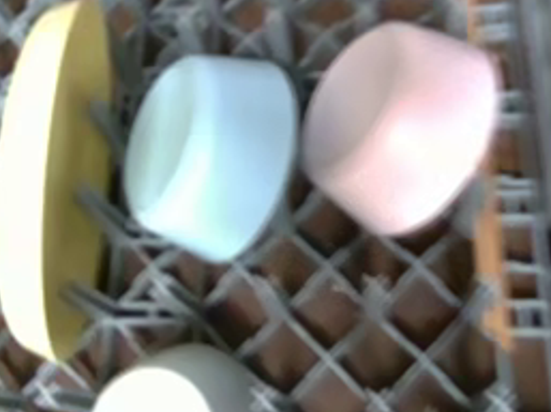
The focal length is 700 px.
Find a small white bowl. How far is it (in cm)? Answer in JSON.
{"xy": [215, 125], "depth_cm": 34.5}
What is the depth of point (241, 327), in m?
0.418
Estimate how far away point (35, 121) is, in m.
0.276
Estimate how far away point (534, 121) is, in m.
0.416
